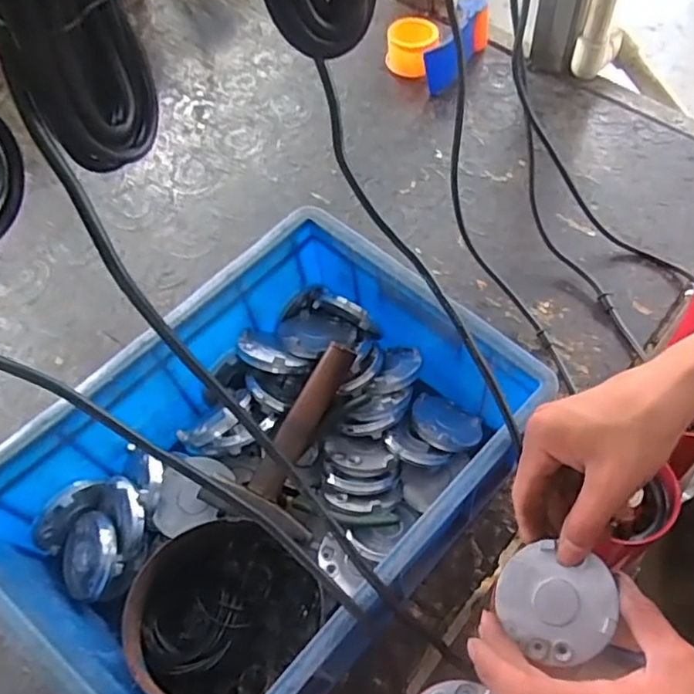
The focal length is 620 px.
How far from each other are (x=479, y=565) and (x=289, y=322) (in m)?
0.304

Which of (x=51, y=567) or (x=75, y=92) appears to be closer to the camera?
(x=75, y=92)

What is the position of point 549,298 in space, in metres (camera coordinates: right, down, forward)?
(0.238, -0.057, 0.707)

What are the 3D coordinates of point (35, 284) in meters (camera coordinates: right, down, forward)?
(-0.352, -0.066, 0.801)

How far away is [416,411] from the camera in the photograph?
599 mm

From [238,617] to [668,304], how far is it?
56.8 centimetres

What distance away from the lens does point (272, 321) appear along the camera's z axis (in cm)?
64.5

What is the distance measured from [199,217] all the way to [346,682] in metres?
0.580

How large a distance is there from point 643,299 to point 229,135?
59.0 cm

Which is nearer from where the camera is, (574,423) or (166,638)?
(574,423)

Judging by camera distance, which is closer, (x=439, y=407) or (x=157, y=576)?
(x=157, y=576)

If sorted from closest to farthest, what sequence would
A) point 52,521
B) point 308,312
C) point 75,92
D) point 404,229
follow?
point 75,92
point 52,521
point 308,312
point 404,229

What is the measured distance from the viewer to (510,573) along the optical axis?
0.368 meters

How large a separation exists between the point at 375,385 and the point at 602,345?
0.898 ft

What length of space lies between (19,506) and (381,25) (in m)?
0.837

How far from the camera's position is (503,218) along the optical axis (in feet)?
2.583

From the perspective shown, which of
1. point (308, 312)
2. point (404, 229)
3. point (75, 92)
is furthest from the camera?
point (404, 229)

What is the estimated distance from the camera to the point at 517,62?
2.153 ft

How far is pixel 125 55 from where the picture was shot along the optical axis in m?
0.351

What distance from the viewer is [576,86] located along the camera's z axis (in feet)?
2.962

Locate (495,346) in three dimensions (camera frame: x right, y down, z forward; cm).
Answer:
(12.7, 0.0, 51.3)

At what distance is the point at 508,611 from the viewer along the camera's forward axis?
1.181 ft

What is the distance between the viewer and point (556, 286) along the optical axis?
0.715m
